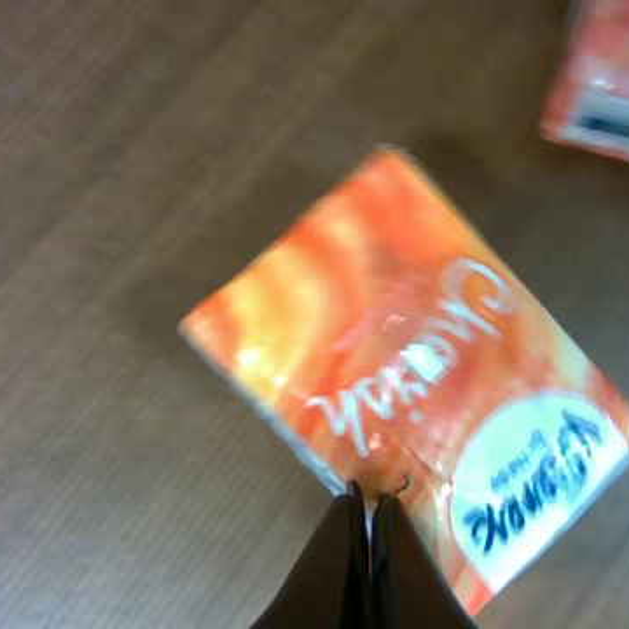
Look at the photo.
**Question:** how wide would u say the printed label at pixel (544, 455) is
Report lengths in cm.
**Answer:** About 2.2 cm

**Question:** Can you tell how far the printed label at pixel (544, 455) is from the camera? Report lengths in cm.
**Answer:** About 9.5 cm

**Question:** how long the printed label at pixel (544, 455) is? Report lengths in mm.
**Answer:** About 33 mm

